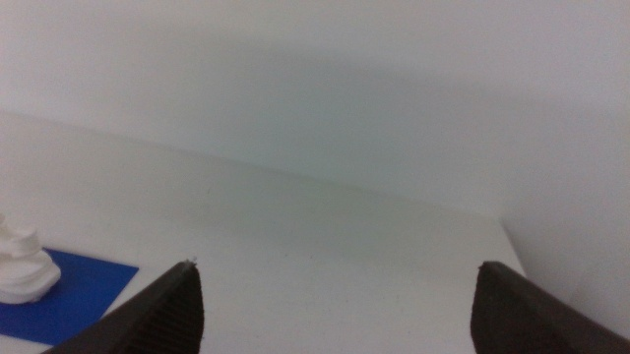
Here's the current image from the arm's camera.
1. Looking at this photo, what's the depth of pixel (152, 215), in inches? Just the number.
19.2
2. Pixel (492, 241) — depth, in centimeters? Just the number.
58.5
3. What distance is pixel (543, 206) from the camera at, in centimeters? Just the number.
62.5
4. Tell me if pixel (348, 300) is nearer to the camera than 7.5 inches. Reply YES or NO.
NO
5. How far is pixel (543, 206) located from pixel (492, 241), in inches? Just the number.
4.2
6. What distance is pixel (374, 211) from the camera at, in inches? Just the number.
23.5
